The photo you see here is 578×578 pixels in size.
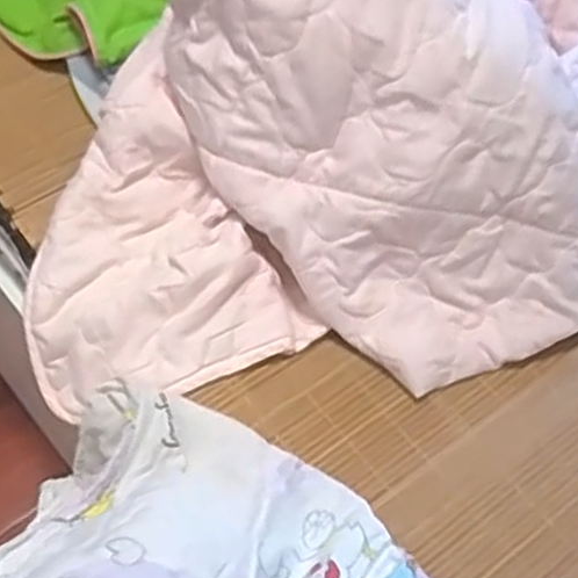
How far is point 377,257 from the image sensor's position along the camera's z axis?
2.642ft

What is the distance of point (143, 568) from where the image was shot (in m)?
0.550

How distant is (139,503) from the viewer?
2.056ft

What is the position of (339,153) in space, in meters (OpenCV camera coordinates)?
(0.041, -0.114, 0.777)

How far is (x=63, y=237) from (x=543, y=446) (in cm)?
49.0

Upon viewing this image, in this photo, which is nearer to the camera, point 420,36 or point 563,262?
point 420,36

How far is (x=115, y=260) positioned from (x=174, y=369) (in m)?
0.129

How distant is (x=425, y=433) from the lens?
2.627 feet

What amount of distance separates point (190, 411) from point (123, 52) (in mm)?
379

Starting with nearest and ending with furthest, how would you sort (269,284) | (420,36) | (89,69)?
1. (420,36)
2. (269,284)
3. (89,69)

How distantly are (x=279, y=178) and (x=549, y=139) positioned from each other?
0.229m

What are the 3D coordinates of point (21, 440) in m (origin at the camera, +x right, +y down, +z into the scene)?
(-0.377, 0.213, 1.169)

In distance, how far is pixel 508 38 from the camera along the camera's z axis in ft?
2.512

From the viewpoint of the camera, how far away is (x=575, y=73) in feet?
3.159

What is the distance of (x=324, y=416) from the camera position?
794 millimetres

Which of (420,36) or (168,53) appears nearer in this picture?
(420,36)

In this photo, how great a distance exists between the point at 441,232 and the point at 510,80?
5.27 inches

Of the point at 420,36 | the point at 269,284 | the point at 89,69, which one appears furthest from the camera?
the point at 89,69

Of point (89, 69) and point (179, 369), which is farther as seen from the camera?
point (89, 69)

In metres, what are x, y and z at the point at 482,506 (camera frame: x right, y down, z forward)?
(0.171, 0.196, 0.774)

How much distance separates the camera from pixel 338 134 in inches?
30.54

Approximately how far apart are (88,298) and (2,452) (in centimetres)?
46.7

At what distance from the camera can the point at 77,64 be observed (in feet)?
3.056
